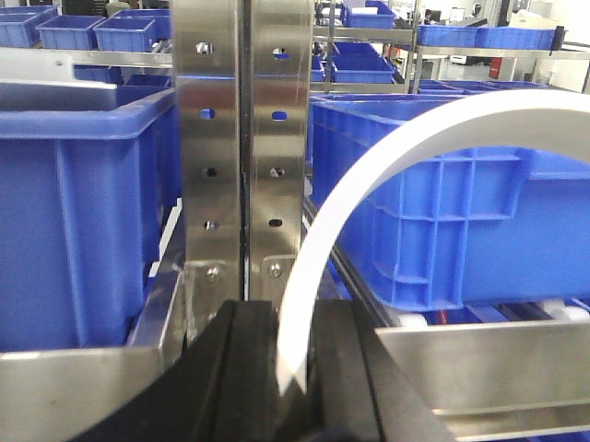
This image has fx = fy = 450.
The surface at x=253, y=123 has a depth from the camera of 36.4cm.
The z-distance from the camera to the surface at x=388, y=360 is 8.6cm.
From the lens, the white curved strip seen at x=323, y=249 is about 11.3cm away.
The surface at x=104, y=320 lies at roughly 29.8cm from the camera.
The distance from the camera to the surface at x=576, y=125 comes out to 12.9cm.
Between the surface at x=473, y=262 and the surface at x=204, y=105, the one that comes first in depth is the surface at x=204, y=105.
The estimated depth of the surface at x=510, y=259 from the camera is 41.6cm.
